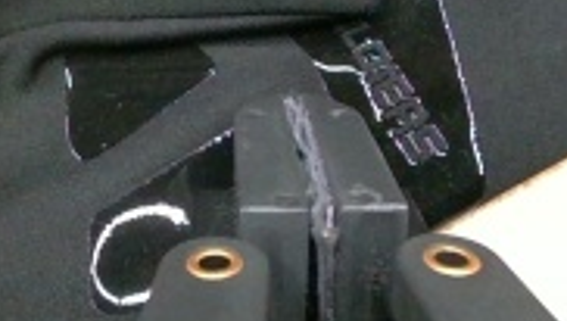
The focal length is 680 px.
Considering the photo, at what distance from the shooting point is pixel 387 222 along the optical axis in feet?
0.255

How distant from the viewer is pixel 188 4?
6.05 inches

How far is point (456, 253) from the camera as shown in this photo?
0.075m

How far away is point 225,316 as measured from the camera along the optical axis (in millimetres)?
63

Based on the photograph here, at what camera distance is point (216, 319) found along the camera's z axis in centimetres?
6.3

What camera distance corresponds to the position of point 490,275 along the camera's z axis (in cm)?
7.2

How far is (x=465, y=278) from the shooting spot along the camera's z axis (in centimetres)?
7.1

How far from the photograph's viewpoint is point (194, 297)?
0.215ft
